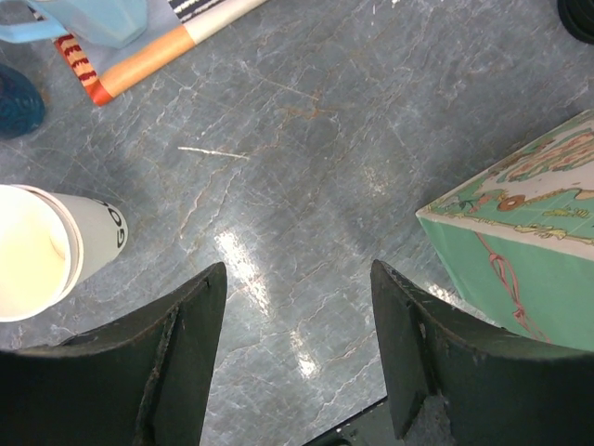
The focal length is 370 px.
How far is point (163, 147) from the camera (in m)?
0.353
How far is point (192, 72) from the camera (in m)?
0.348
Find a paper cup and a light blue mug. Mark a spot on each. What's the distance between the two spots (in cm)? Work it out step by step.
Paper cup: pixel (35, 259), depth ≈ 24.1 cm
Light blue mug: pixel (104, 22), depth ≈ 27.7 cm
Difference in the image plane ≈ 18.0 cm
Depth difference = 27.7 - 24.1 = 3.6 cm
Distance = √(difference in the image plane² + depth difference²) = √(18.0² + 3.6²) = 18.4 cm
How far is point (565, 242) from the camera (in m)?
0.182
